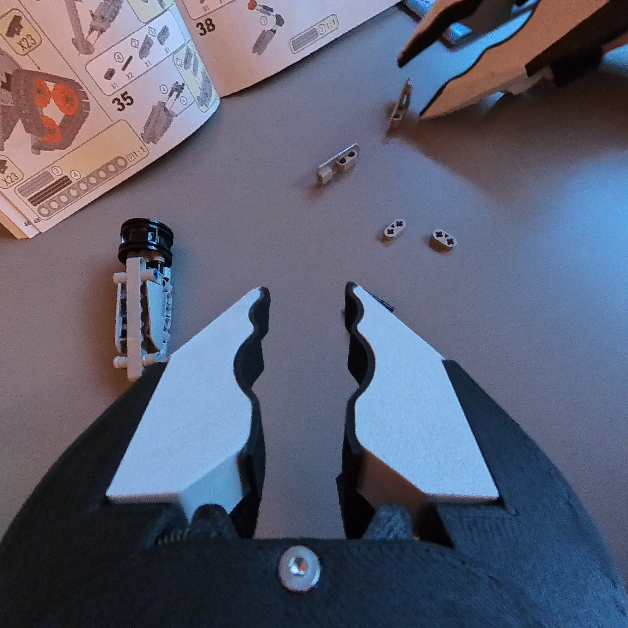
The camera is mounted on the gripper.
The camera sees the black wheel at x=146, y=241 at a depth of 20.8 cm.
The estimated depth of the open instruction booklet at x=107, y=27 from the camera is 21.2 cm.
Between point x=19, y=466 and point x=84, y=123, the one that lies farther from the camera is point x=84, y=123.
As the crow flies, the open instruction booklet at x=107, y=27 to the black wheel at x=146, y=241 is 12.8 cm.
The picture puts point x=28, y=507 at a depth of 6.0 cm.
